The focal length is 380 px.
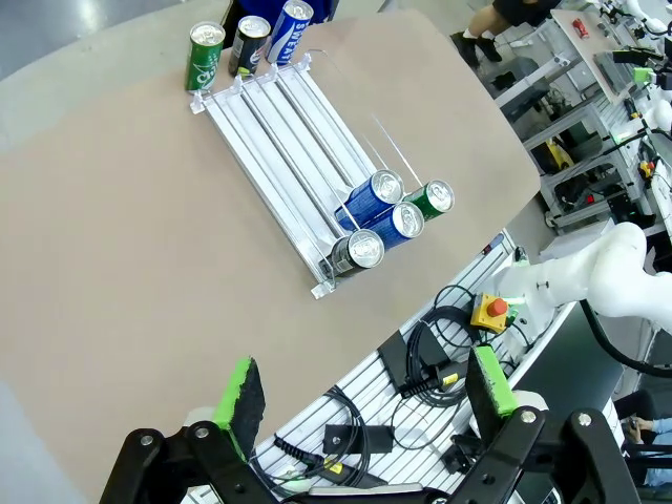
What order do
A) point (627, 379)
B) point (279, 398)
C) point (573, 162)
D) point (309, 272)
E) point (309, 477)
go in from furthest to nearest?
point (627, 379) → point (573, 162) → point (309, 477) → point (309, 272) → point (279, 398)

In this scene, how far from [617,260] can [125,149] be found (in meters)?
0.895

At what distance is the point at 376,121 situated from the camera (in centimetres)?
71.1

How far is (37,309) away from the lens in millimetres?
415

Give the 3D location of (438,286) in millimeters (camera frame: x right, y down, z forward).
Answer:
(190, 54, 688)

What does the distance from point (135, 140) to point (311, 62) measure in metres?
0.369

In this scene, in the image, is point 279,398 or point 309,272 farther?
point 309,272

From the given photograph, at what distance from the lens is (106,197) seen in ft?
1.596

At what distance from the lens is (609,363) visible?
97.6 cm

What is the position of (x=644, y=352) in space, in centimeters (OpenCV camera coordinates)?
(272.8, 84.3, 249.3)

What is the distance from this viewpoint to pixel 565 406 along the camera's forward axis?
86.7 centimetres

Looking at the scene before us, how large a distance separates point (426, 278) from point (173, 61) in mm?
1565

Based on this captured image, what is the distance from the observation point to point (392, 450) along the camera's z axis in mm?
725

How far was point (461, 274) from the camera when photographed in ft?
2.960

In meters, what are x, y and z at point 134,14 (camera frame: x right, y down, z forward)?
(-1.029, -1.244, 1.471)

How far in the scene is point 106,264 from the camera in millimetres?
471

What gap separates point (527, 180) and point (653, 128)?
162.7 cm

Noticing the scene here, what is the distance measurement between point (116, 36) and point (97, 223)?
1.561 m

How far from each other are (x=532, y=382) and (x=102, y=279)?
954 millimetres

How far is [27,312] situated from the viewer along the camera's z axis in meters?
0.408

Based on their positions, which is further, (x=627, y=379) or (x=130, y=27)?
(x=627, y=379)

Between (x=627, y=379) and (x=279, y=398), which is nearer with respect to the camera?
(x=279, y=398)

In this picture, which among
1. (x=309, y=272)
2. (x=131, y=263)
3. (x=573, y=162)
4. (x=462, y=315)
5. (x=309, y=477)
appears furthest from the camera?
(x=573, y=162)
